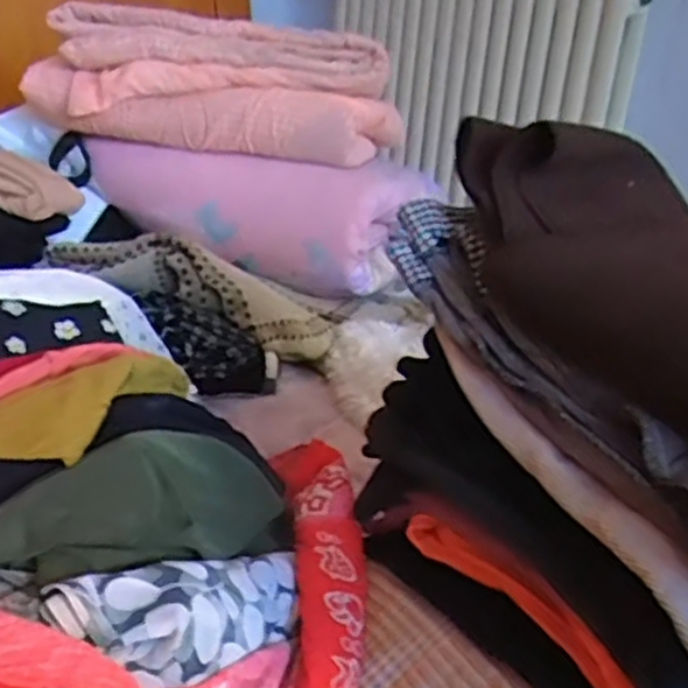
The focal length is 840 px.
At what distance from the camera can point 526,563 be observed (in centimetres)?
54.4

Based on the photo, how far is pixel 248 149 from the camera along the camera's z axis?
1266mm

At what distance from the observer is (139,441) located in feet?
2.036

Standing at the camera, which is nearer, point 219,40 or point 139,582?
point 139,582

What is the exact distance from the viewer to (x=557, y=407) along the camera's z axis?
49.0 centimetres

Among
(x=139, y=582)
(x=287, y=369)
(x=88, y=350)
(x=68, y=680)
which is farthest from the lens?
(x=287, y=369)

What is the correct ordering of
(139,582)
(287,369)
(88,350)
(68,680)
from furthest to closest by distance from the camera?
(287,369)
(88,350)
(139,582)
(68,680)

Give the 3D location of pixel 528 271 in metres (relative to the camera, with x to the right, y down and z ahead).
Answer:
(0.114, -0.045, 0.524)

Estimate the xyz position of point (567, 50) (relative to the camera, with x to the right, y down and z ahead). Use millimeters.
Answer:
(464, -610, 1777)

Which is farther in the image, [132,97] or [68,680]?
[132,97]

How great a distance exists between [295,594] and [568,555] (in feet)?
0.821

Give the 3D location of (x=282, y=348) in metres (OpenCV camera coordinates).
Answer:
(-0.083, 0.006, 1.148)

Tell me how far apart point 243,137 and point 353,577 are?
0.783 metres

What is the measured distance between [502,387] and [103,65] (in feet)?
3.186

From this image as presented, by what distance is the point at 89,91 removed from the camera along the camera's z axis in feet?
4.121

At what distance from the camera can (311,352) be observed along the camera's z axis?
45.83 inches

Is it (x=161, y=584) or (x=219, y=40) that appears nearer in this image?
(x=161, y=584)

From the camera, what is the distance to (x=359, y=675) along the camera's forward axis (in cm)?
61.2

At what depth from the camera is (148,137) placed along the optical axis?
1294mm

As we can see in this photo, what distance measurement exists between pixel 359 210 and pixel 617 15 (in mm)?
822

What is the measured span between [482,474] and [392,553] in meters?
0.144

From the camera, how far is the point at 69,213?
4.217ft

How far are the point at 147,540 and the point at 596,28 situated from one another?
1.505 meters
